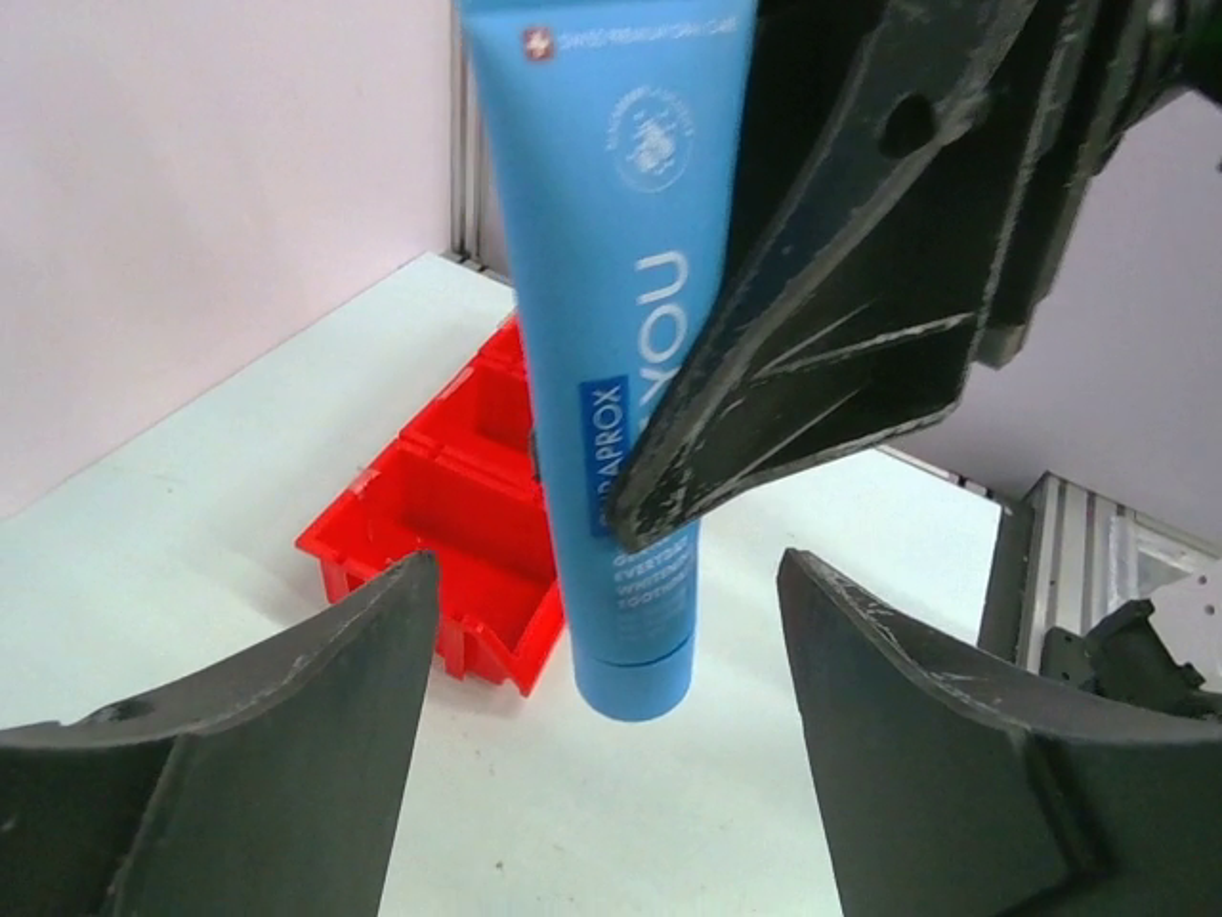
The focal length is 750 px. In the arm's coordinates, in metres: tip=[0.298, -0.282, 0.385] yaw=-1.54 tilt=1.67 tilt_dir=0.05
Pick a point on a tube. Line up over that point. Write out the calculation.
Tube: at (621, 344)
Where the gripper would land: (607, 552)
Offset right in the image ≈ -0.004 m
Offset up in the image ≈ 0.004 m
Image right, in the arm's axes = (cos(yaw), sin(yaw)) = (cos(-1.54), sin(-1.54)) = (0.031, -1.000)
Image up, in the arm's axes = (-sin(yaw), cos(yaw)) = (1.000, 0.031)
Move = offset right * image right + offset up * image up = -0.004 * (0.031, -1.000) + 0.004 * (1.000, 0.031) = (0.004, 0.004) m
New position = tip + move = (0.298, -0.282) + (0.004, 0.004) = (0.302, -0.278) m
Length of the move = sqrt(0.004^2 + 0.004^2) = 0.006 m
Lined up before the move (within 0.02 m)? 0.006 < 0.02, so yes
